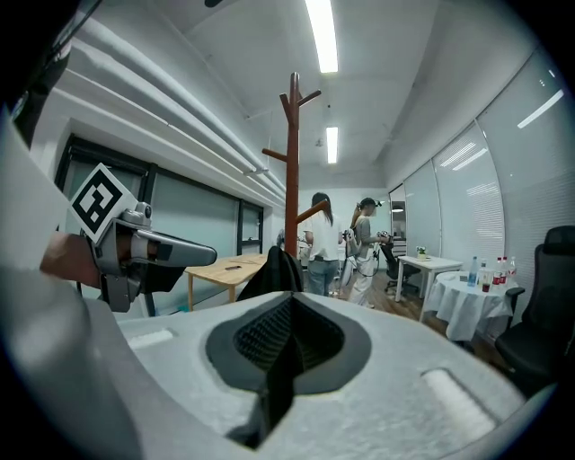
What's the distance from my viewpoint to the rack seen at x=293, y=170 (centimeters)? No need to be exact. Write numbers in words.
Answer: Thirty-five centimetres.
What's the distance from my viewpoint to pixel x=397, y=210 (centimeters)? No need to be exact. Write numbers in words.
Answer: Three hundred thirty-eight centimetres.
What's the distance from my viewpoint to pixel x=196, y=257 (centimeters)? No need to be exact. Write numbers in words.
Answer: Fifteen centimetres.
